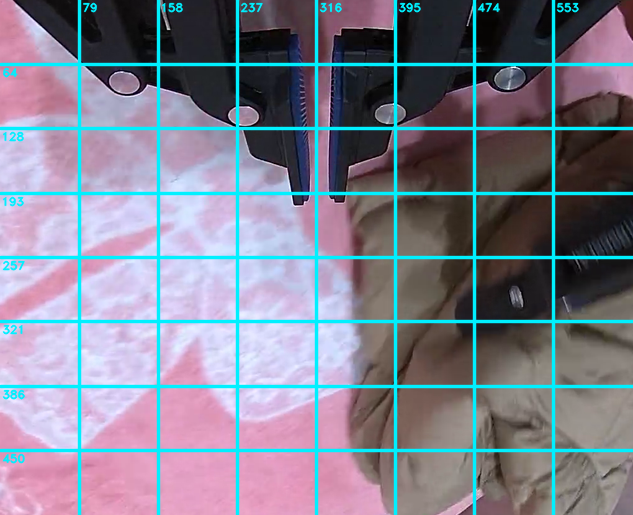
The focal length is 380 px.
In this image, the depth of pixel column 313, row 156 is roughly 0.154 m.
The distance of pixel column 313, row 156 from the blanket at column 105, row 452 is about 0.201 m.
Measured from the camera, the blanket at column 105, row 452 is 0.182 m away.
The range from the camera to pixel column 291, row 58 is 0.068 m.
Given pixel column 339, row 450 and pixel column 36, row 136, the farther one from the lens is pixel column 339, row 450.
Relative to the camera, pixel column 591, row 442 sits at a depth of 0.159 m.
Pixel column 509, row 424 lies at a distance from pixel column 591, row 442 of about 0.064 m.
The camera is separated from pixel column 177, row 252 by 0.150 m.
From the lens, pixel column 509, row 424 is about 0.163 m away.
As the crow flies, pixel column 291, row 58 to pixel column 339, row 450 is 0.284 m.
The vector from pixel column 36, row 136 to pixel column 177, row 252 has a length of 0.074 m.
